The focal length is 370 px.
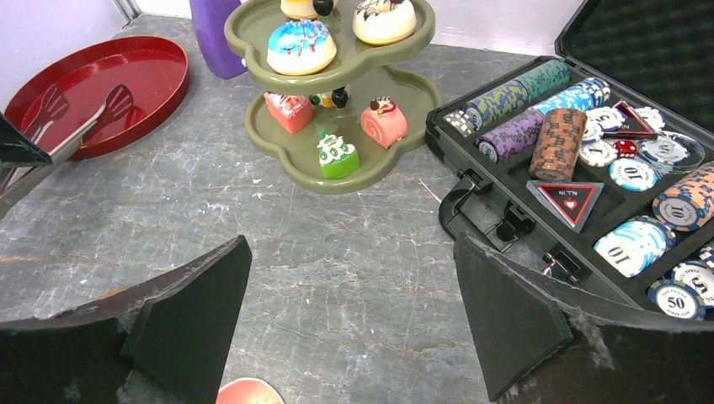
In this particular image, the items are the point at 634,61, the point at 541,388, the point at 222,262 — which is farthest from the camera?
the point at 634,61

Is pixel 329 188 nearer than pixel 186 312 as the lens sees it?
No

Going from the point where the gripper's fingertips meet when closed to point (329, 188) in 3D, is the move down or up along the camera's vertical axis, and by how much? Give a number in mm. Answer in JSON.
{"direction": "up", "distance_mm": 34}

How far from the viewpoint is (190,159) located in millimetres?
512

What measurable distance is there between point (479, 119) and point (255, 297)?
320 millimetres

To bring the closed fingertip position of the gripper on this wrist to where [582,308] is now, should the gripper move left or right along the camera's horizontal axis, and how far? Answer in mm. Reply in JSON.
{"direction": "right", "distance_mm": 49}

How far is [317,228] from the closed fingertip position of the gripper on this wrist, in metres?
0.28

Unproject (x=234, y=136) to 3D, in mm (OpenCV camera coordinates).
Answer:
(-176, -97, 528)

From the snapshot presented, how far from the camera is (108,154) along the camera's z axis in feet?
1.76

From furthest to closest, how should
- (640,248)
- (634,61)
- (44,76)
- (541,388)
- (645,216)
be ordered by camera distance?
(44,76), (634,61), (645,216), (640,248), (541,388)

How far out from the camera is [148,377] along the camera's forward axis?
0.08 metres

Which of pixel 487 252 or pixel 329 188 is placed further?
pixel 329 188

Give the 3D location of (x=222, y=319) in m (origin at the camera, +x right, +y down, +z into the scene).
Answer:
(-0.043, 0.038, 0.118)

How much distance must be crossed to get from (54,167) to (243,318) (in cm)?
38.1

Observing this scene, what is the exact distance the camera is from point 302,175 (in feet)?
1.48

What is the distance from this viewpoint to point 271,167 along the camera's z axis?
48.5 cm

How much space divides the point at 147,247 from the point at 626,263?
1.636 ft

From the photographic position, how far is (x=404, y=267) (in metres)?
0.38

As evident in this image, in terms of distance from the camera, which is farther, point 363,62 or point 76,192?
point 76,192

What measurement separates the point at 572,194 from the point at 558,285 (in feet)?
1.01

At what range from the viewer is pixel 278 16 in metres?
0.44

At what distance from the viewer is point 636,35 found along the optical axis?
419 mm

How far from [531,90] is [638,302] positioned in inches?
10.13

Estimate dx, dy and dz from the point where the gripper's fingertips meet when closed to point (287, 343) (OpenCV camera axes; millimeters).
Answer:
(-64, 119, 200)

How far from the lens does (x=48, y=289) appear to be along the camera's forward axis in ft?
1.36

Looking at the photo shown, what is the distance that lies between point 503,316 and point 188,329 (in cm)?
8.5

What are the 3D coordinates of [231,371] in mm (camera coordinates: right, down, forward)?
(-116, 158, 341)
